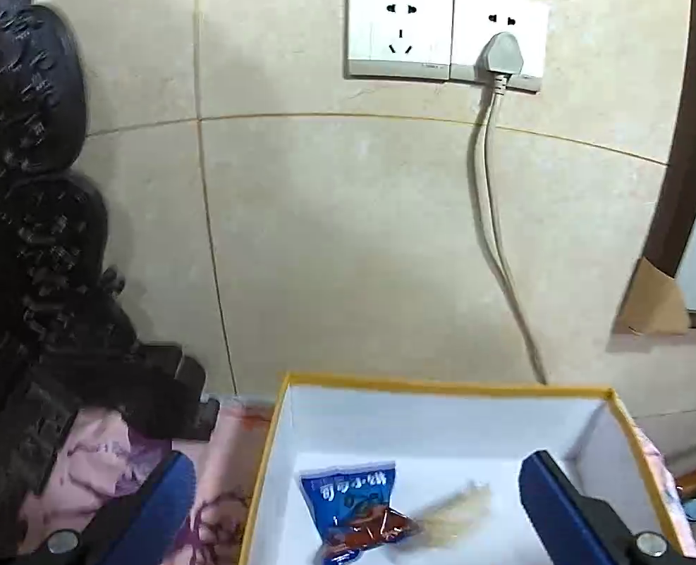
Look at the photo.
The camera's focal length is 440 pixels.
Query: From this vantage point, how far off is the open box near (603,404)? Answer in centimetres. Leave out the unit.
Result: 36.3
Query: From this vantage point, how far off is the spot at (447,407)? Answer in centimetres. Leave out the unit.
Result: 38.0
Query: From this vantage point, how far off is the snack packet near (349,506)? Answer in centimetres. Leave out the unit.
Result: 35.2
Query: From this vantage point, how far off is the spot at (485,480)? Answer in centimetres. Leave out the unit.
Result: 40.2
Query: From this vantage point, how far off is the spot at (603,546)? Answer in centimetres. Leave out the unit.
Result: 6.3
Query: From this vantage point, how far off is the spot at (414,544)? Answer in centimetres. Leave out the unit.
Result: 33.6
